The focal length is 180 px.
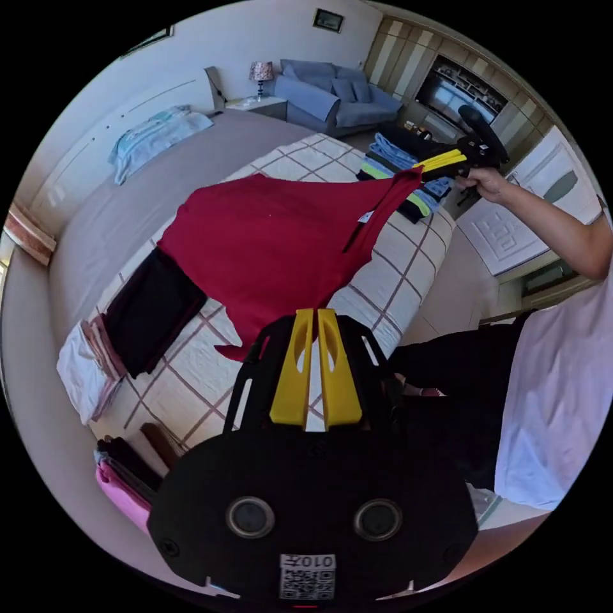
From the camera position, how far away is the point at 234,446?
4.6 cm

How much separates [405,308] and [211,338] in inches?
24.56

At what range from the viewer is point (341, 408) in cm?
6.5

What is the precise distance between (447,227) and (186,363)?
49.65 inches

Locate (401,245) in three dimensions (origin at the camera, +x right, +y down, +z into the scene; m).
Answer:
(0.365, -0.263, 0.628)

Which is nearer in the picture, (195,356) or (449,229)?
(195,356)

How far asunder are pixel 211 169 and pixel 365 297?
910mm

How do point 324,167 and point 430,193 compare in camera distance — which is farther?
point 324,167

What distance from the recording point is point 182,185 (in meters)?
0.58

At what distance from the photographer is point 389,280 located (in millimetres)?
583

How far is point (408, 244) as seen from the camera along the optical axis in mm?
636

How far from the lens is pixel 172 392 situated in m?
0.40

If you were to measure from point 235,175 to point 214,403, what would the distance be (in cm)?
88.1

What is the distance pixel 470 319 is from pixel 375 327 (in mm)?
1661

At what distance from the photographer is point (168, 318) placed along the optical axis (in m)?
0.41

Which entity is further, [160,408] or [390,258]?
[390,258]

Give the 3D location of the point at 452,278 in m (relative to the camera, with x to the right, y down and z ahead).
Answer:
(1.440, -0.334, 1.443)

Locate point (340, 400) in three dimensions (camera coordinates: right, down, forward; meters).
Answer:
(0.013, 0.036, 0.068)

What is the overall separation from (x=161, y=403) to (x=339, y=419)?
607 mm

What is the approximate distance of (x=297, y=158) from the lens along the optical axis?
2.249 ft

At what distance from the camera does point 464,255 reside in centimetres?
156.9
